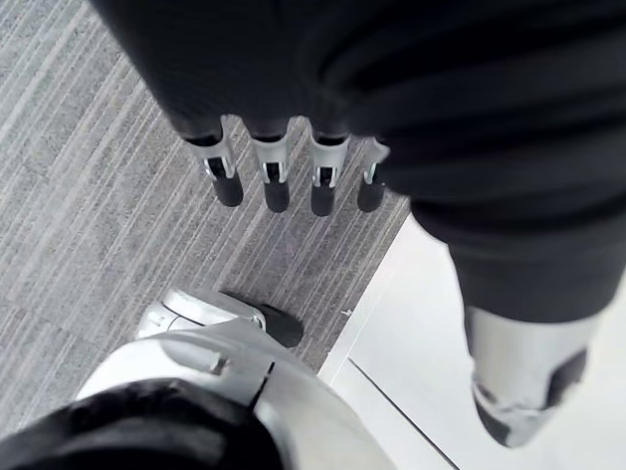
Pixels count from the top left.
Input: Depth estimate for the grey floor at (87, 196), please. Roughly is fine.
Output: 56 cm or so.
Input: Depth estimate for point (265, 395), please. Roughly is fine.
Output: 13 cm or so.
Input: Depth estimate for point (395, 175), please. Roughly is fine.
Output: 7 cm or so.
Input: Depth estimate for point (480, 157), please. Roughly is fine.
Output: 5 cm or so.
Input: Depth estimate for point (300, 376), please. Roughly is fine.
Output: 15 cm or so.
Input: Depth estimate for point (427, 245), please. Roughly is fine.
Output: 51 cm or so.
